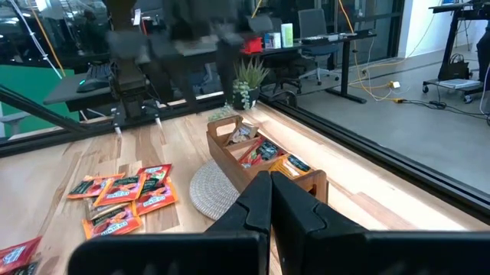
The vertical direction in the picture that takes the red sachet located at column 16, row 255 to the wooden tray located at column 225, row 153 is up.
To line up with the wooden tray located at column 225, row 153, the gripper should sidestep left.
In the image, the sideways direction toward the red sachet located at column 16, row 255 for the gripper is left.
